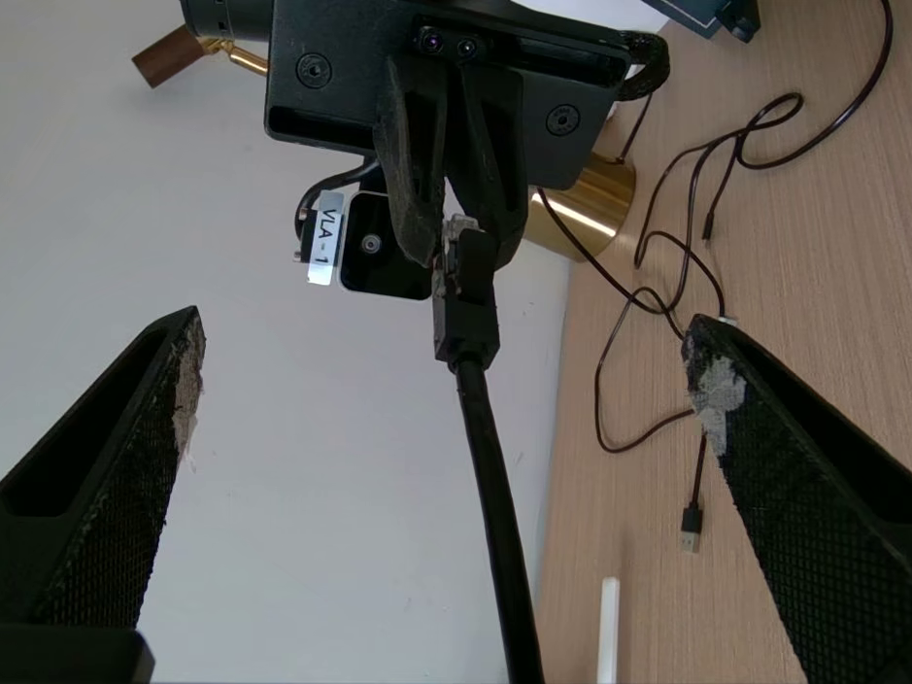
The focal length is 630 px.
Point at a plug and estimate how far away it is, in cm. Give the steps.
Position in the image: (690, 526)
Edge pixels: (688, 552), (694, 502)
Size in pixels = sqrt((694 - 688)^2 + (552 - 502)^2) = 50 px
Real size: about 3.4 cm
Depth = focal length * real size / size in pixels = 630 * 3.4 / 50 = 42.8 cm
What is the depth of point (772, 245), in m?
0.45
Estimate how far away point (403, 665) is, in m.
0.51
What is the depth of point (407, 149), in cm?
16.2
